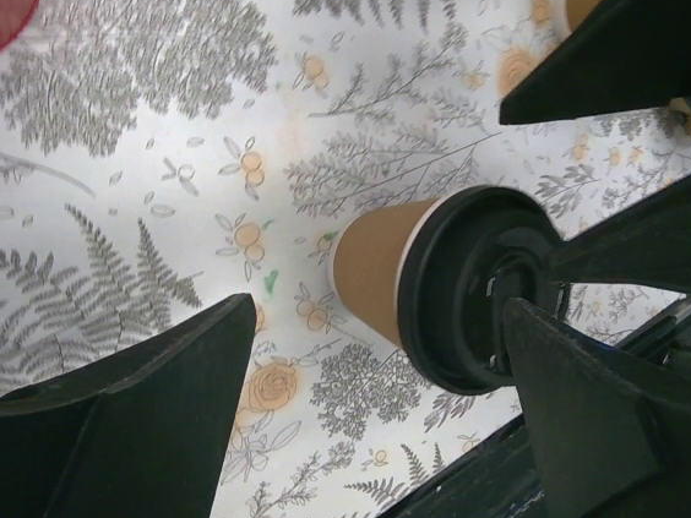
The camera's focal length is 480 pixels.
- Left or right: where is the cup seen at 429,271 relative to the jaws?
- Right
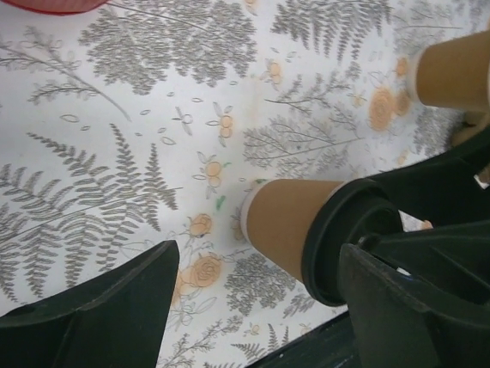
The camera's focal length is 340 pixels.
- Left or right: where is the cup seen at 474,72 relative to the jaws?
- Right
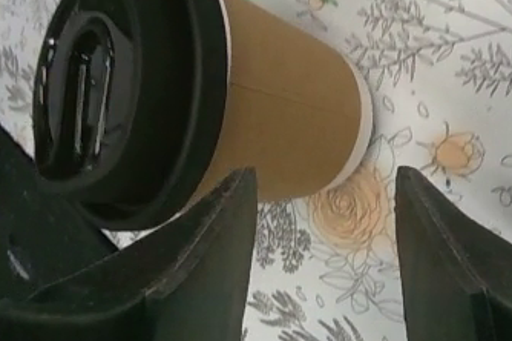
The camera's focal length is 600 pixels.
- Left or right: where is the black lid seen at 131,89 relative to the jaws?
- Left
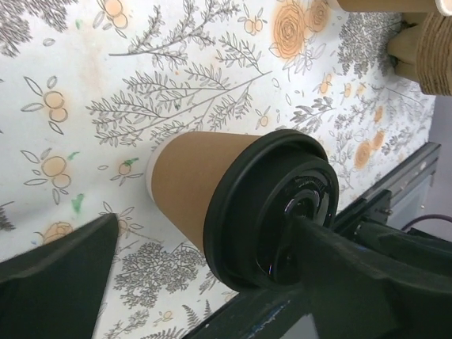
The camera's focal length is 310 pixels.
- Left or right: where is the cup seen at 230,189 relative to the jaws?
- Right
